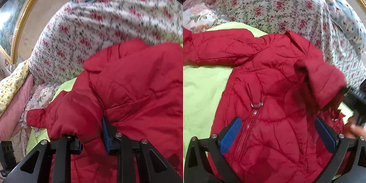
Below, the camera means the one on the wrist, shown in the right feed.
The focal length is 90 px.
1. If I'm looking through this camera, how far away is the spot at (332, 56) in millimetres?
The depth is 424 mm.
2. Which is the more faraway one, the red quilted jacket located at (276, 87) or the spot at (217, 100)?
That would be the red quilted jacket located at (276, 87).
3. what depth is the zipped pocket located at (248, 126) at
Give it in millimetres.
It's 158 mm away.
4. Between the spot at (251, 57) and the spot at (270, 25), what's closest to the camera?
I'd say the spot at (251, 57).
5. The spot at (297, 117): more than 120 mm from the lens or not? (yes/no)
yes
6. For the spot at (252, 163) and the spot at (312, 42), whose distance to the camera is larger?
the spot at (312, 42)
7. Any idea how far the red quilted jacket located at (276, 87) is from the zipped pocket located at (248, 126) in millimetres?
Looks like 123 mm.
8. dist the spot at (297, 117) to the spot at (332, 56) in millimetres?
About 462 mm apart.
